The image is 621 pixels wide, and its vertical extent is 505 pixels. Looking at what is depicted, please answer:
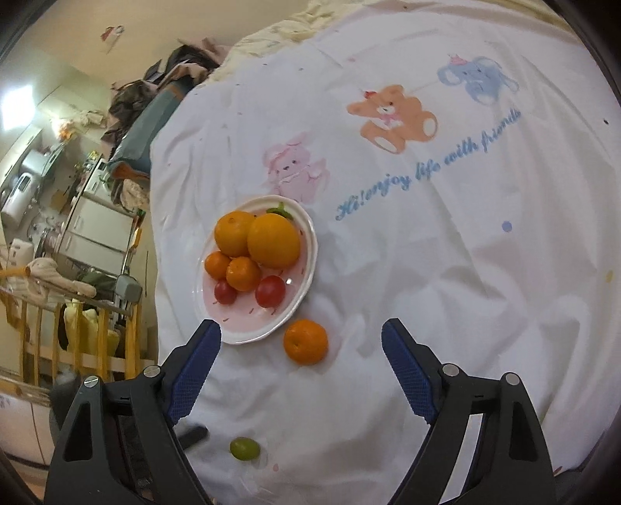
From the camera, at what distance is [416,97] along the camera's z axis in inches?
9.53

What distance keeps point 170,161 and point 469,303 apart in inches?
24.93

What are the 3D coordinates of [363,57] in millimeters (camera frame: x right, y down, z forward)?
(117, -378, 321)

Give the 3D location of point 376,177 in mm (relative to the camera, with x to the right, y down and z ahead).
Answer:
(81, -87, 240)

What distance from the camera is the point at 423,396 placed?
0.213ft

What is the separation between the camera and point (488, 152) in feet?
0.572

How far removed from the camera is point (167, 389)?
0.063 m

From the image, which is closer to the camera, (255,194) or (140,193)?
(255,194)

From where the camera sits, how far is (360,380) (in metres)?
0.184

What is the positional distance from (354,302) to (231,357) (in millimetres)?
171

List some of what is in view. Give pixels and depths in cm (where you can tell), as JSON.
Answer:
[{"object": "wooden rack", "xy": [58, 330]}, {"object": "white plate", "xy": [307, 237], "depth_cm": 26.7}, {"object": "cloth", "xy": [427, 272], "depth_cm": 19.2}, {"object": "green grape", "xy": [245, 449], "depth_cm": 19.2}, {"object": "loose mandarin", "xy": [306, 341], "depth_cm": 21.0}]

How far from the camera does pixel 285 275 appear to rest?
284 mm

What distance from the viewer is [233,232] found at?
0.289 m

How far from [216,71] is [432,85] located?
0.797 m

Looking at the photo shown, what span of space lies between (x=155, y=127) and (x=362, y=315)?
72.2 cm

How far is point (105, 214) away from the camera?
1.958m

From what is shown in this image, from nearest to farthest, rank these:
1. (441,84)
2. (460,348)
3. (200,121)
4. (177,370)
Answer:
(177,370), (460,348), (441,84), (200,121)

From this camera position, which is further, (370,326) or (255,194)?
(255,194)
